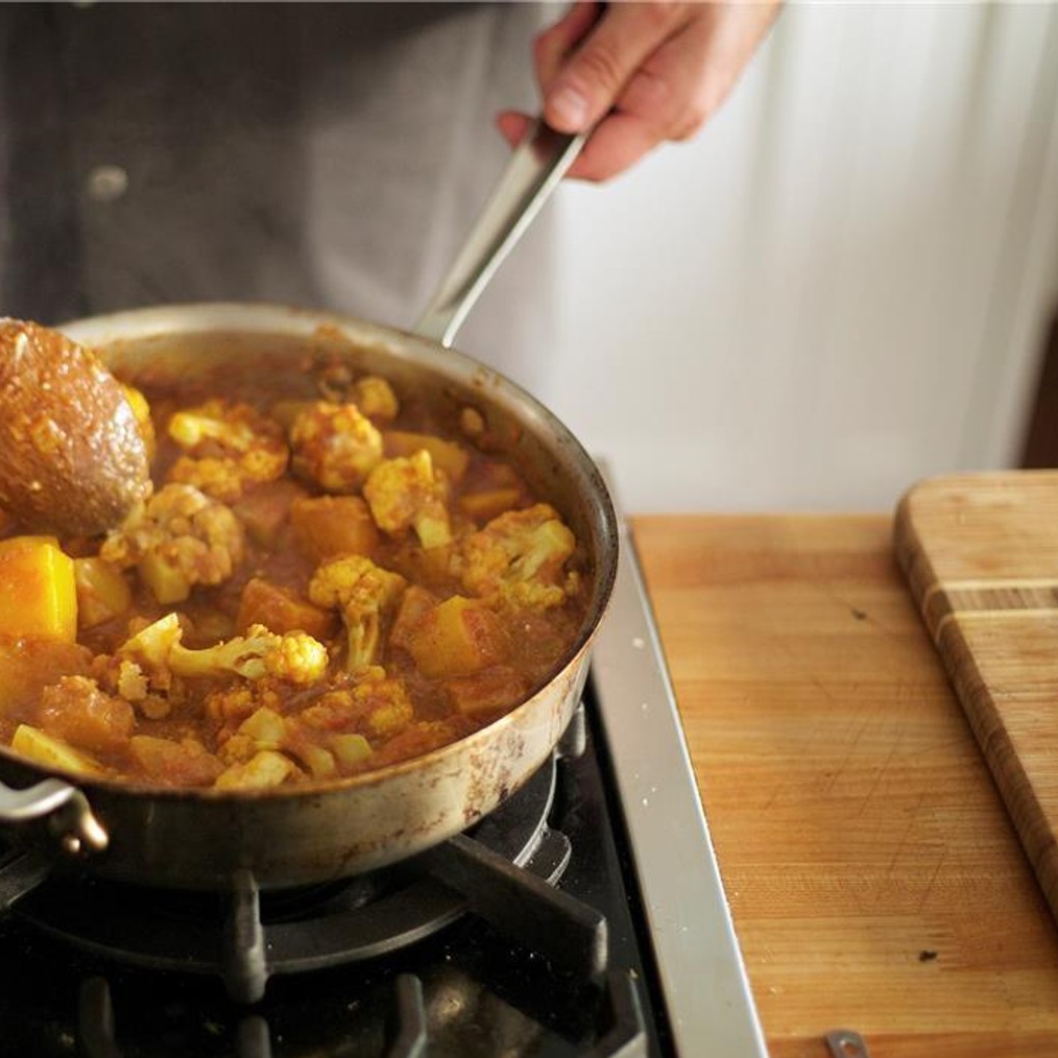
Operator: Does the vegetable stew appear closer to the camera than the surface at (53, 987) in this picture? Answer in JSON.
Robot: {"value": false}
Operator: Range to the surface at (475, 644), in meters? Answer in JSON.
Robot: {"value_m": 0.804}
Operator: How distant is the surface at (751, 768) from the butternut squash cube at (23, 590), in meters? Answer in JSON.
Robot: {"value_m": 0.258}
Operator: depth of the cauliflower floret at (215, 660)
(Unit: meters) Answer in JSON.
Robot: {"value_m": 0.804}
Operator: Could you work out the distance between the surface at (53, 987) and the cauliflower floret at (215, 660), in meters? Answer in JSON.
Robot: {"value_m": 0.129}
Operator: So how far away from us is the butternut squash cube at (23, 590) in this picture, in meters? Answer in JSON.
Robot: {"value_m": 0.819}
Operator: Estimate how far from the lens the surface at (792, 689) is. (Unit: meters) Answer in JSON.
Robot: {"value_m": 0.865}
Operator: What's the camera depth reading for the surface at (751, 768), in meters? Answer in JSON.
Robot: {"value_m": 0.829}
